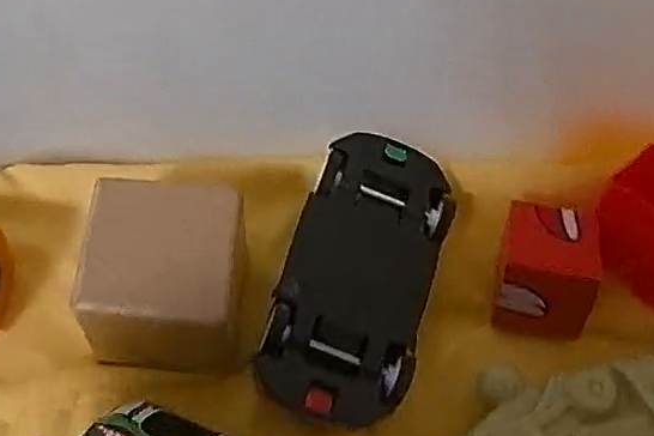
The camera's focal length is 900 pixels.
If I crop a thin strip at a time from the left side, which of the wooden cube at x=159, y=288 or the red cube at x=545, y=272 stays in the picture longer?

The red cube.

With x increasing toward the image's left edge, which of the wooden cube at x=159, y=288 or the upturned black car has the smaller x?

The upturned black car.

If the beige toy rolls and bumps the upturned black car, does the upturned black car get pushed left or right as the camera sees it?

Left.

